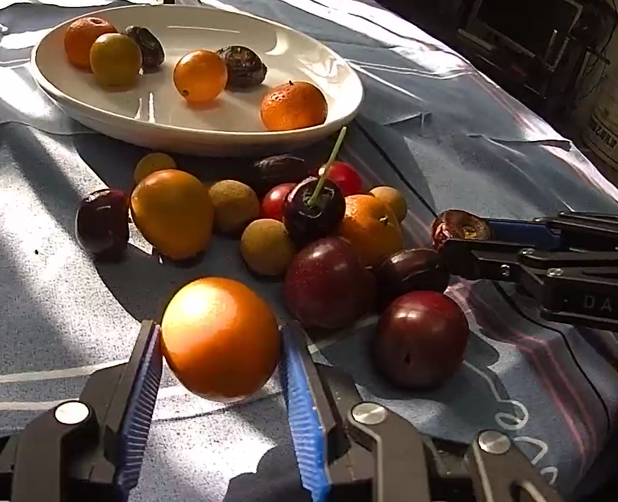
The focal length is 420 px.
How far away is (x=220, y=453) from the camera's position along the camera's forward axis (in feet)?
0.435

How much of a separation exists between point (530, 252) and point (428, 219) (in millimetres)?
107

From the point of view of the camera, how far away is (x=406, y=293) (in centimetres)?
17.8

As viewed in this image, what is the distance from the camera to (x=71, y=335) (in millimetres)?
146

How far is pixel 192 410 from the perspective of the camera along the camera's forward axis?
0.144m

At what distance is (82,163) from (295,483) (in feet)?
0.636

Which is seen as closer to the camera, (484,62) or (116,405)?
(116,405)

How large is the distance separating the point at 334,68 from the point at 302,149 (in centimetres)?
11.2

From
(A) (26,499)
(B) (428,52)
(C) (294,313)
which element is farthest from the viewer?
(B) (428,52)

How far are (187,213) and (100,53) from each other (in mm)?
170

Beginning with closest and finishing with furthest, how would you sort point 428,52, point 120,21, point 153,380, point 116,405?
point 116,405, point 153,380, point 120,21, point 428,52

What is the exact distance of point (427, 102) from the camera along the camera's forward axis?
435mm

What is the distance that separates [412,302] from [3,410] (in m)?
0.163

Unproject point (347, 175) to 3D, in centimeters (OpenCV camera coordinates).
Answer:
(2.2, -4.2, 23.5)

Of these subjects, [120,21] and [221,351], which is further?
[120,21]

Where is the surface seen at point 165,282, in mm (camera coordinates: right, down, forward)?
(-64, 15, 181)

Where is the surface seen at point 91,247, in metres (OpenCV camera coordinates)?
(-0.094, -0.001, 0.167)

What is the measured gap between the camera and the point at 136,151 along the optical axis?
234 mm

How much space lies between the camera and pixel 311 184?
185 mm

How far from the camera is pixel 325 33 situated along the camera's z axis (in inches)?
20.95

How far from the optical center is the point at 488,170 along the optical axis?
1.138 ft

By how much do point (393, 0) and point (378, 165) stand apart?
4.220 ft
